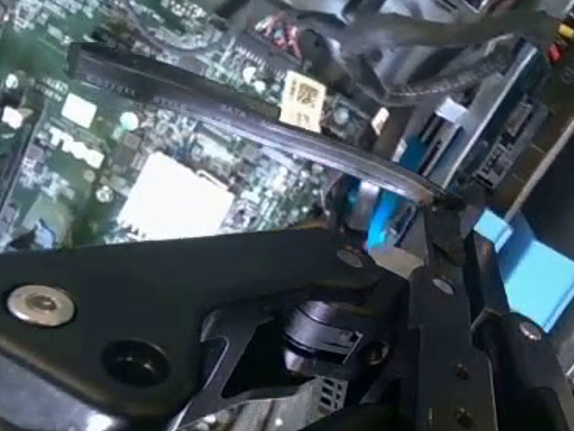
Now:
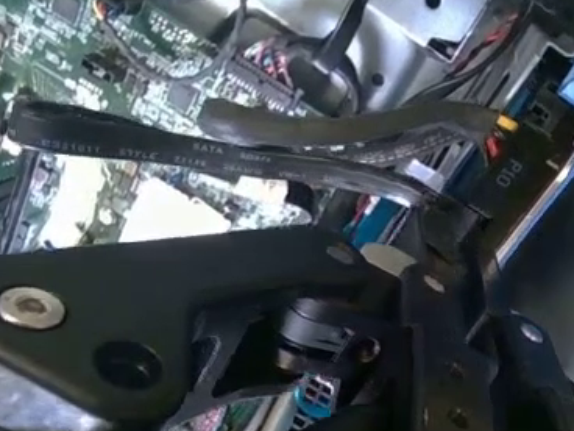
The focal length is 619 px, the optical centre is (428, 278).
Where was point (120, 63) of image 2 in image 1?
[128, 36]
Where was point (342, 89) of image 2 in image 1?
[340, 65]
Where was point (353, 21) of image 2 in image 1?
out of view
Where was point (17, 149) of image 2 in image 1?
[18, 121]
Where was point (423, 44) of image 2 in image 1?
out of view
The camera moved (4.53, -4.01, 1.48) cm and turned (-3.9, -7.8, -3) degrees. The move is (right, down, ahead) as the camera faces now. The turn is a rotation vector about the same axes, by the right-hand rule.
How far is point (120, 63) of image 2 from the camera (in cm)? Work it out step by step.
Same point in image 1: (128, 36)
Lens distortion: small
With the camera's turn undone = (128, 36) rotated by (3.9, 7.8, 3) degrees = (233, -13)
Disparity in x = 233 - 120 = 113 px
Pixels from centre = 233 - 428 = -195 px
Depth = (focal length * move right - pixels from centre * move ahead) / disparity = (619 * 4.53 - (-195) * 1.48) / 113 = (2804.07 - (-288.6)) / 113 = 3092.67 / 113 = 27.4 cm
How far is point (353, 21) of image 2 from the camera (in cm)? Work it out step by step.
Same point in image 1: out of view, so can't triangulate
Estimated depth ~ 18.6 cm
